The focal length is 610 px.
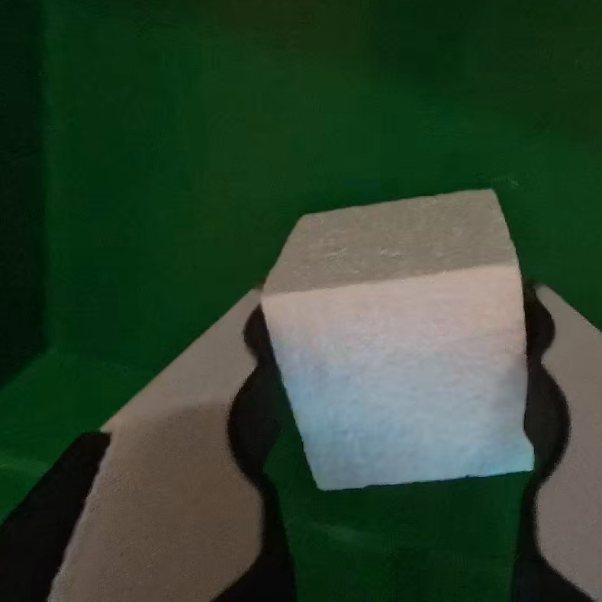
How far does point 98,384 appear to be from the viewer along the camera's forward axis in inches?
8.57

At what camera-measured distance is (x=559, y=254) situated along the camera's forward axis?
18.2 centimetres

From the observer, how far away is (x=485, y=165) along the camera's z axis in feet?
0.581

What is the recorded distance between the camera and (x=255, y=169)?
0.628 ft

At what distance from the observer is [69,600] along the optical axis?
7.0 centimetres

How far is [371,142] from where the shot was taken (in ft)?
0.595

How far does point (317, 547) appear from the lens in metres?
0.174

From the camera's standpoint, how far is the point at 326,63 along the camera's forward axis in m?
0.175

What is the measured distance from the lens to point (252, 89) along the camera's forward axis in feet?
0.598
